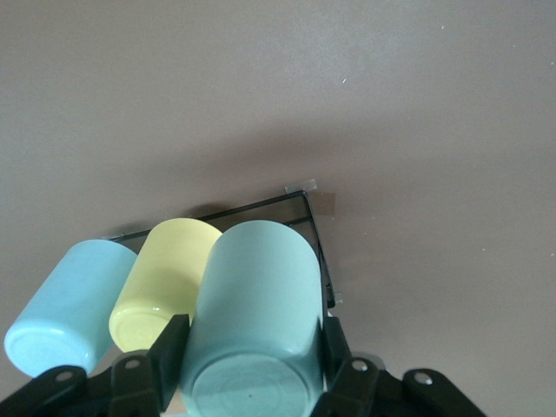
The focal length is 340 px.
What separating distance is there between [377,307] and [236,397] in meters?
0.270

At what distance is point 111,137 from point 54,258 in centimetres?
15.8

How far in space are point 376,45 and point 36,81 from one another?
308 mm

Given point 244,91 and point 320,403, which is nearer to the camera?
point 320,403

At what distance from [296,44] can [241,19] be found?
0.050 m

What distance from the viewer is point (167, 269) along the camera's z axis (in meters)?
0.211

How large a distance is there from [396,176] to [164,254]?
0.718ft

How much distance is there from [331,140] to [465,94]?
12.2cm

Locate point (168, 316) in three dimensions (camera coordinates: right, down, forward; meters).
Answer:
(-0.065, 0.062, 0.195)

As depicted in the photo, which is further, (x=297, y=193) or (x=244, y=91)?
(x=297, y=193)

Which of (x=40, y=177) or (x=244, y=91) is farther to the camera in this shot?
(x=40, y=177)

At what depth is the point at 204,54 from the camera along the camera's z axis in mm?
292

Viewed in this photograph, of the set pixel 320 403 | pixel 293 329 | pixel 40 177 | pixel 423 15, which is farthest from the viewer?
pixel 40 177

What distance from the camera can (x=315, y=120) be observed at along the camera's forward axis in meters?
0.305

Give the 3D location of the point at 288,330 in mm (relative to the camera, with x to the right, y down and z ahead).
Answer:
(3, 47, 130)

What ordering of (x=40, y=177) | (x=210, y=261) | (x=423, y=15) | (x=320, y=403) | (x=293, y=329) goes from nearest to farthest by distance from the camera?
(x=320, y=403) < (x=293, y=329) < (x=210, y=261) < (x=423, y=15) < (x=40, y=177)

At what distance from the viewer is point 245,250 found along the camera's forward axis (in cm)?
17.3

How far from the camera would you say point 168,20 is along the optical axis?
0.285 metres

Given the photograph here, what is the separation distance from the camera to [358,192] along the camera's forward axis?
1.065 ft

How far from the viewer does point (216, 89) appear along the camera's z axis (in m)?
0.301

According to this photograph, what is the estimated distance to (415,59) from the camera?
284 millimetres

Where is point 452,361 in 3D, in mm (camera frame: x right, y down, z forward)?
(198, 175, 383)

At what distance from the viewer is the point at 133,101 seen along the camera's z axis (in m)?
0.308
